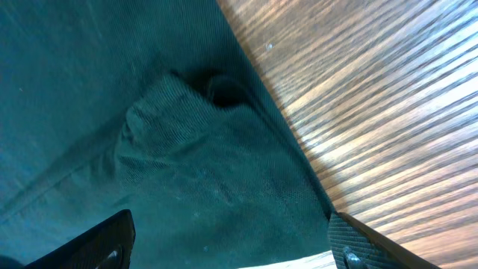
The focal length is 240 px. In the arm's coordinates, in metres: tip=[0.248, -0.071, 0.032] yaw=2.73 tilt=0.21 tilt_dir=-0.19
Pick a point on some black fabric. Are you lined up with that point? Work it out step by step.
Black fabric: at (145, 131)
Spot straight below the gripper: (252, 165)
Error right in the picture ≈ -0.054 m
Error up in the picture ≈ 0.019 m
Picture right, in the arm's axes = (cos(yaw), sin(yaw)) = (cos(2.73), sin(2.73)) = (-0.916, 0.400)
Picture up, in the arm's axes = (-sin(yaw), cos(yaw)) = (-0.400, -0.916)
Move = error right × picture right + error up × picture up = -0.054 × (-0.916, 0.400) + 0.019 × (-0.400, -0.916) = (0.042, -0.039) m
Goal = tip + move = (0.248, -0.071) + (0.042, -0.039) = (0.290, -0.110) m
Distance to move = √(0.042² + (-0.039)²) = 0.057 m
Lined up (within 0.02 m)? 0.057 ≥ 0.02, so no
